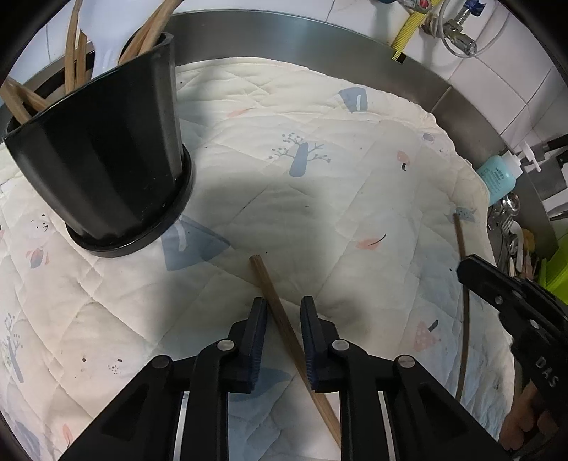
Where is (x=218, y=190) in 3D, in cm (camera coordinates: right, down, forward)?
(-4.8, -4.1, 15.2)

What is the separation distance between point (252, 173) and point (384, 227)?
0.118m

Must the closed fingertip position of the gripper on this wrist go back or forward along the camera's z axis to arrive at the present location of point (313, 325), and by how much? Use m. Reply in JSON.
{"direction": "back", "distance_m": 0.036}

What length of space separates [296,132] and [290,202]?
0.088 m

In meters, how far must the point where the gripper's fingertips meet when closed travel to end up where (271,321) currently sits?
0.014

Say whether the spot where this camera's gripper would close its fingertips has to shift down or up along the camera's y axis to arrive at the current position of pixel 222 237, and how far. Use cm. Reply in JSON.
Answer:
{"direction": "up", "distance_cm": 4.1}

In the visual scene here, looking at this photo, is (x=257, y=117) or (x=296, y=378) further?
(x=257, y=117)

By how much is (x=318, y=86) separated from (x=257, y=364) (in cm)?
27.1

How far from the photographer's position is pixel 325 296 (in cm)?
13.8

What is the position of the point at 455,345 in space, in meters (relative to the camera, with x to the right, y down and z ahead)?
(0.159, 0.092, 0.141)

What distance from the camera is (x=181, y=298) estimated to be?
11.7 cm

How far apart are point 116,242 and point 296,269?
0.390 ft

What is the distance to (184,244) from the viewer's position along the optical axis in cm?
13.0

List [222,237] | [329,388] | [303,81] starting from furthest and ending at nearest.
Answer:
[303,81] → [222,237] → [329,388]

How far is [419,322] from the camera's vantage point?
0.471 feet

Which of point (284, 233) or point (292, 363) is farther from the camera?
point (284, 233)

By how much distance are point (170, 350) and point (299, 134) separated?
0.685 feet

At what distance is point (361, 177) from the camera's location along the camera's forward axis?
0.190m

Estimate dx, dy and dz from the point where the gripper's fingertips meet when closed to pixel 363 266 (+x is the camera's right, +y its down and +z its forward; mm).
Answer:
(58, -20, 22)

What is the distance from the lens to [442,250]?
180mm

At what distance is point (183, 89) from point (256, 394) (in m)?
0.268

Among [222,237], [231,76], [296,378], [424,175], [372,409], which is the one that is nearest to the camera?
[372,409]

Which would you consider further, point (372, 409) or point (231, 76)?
point (231, 76)

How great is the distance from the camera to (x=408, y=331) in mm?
139

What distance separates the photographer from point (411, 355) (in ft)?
0.430

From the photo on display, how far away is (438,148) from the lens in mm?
255

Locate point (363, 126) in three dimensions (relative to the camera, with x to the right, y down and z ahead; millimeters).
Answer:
(96, -146, 227)
